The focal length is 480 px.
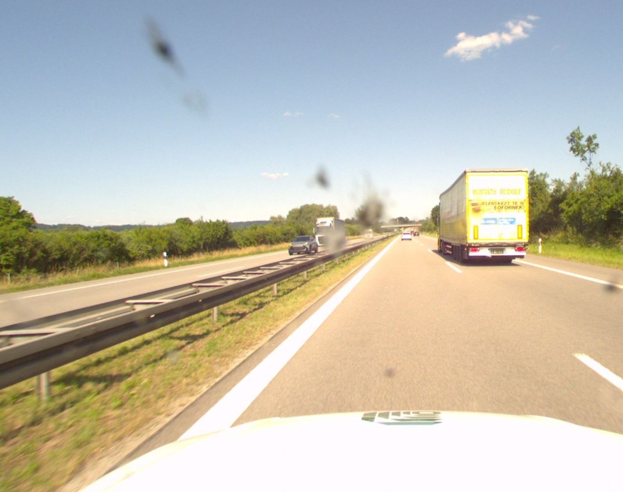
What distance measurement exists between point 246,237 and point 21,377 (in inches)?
3064

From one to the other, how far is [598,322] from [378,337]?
3.60 m

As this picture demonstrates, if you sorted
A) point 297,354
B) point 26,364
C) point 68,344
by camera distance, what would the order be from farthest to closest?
point 297,354, point 68,344, point 26,364

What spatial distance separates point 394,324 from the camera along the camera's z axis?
7.82 metres

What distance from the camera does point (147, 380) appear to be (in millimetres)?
5394

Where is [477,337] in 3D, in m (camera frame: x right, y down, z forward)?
(2.38, 1.29, 6.63)

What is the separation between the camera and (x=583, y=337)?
6.23 metres

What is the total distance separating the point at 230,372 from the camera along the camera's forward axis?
574 centimetres

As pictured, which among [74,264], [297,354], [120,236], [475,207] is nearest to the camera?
[297,354]

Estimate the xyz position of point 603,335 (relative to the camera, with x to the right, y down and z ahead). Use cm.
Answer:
(415, 126, 631)

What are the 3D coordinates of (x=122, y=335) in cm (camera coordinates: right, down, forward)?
(-187, 90, 544)

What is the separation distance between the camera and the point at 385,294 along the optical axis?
1169 cm

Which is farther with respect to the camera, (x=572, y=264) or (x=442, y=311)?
(x=572, y=264)

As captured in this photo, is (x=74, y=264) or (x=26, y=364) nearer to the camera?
(x=26, y=364)

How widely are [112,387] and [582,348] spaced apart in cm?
531

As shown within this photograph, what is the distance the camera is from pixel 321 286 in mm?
13639

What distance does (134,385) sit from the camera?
208 inches

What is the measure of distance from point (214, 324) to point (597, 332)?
6.09 meters

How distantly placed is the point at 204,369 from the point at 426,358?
2.54 m

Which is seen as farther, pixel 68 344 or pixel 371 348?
pixel 371 348

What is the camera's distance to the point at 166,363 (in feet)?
20.1

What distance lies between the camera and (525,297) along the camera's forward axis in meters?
10.1

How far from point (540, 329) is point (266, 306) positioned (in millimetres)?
5465
